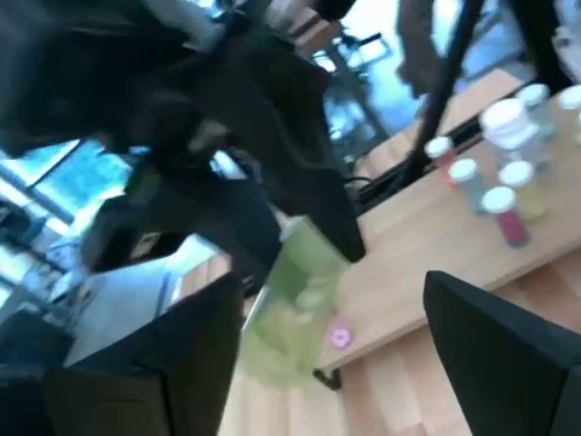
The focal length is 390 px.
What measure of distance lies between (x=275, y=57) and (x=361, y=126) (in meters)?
2.430

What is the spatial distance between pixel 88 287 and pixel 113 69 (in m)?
4.253

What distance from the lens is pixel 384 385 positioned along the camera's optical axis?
41.1 centimetres

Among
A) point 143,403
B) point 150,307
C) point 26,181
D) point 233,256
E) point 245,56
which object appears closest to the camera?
point 143,403

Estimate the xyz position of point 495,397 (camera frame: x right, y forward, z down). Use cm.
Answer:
(3.9, 7.3, 3.4)

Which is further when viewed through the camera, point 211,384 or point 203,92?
point 203,92

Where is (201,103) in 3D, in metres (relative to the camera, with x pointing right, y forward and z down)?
(-0.031, 0.136, -0.039)

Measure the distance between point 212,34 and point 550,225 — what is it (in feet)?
1.163

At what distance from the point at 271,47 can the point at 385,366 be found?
0.382 metres

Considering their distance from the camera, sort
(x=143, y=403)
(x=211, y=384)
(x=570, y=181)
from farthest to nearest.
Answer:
(x=570, y=181)
(x=211, y=384)
(x=143, y=403)

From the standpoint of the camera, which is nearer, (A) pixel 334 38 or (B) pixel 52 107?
(B) pixel 52 107

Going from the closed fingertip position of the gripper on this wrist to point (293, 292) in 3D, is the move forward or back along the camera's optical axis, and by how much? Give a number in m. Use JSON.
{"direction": "forward", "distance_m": 0.021}

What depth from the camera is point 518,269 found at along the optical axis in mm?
356

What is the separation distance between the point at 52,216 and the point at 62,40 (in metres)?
5.119

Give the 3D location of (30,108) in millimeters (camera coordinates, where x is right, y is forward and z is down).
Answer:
(-81, 123, -34)

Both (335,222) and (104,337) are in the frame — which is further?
(104,337)

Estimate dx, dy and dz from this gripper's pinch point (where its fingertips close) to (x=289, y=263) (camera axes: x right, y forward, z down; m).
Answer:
(-0.012, 0.027, -0.004)

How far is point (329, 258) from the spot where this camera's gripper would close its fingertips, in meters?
0.027

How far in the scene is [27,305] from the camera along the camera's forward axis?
10.872ft

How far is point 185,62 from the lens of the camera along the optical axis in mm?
146

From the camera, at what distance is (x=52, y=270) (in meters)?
3.852

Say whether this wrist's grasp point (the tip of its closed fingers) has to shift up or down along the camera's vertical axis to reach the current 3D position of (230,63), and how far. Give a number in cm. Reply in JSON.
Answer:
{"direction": "up", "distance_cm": 7.0}

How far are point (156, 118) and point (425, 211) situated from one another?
390 mm

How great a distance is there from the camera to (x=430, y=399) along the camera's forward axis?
372mm

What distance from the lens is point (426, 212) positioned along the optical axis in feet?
1.548

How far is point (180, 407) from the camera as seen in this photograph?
66 mm

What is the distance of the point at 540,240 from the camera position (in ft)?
1.176
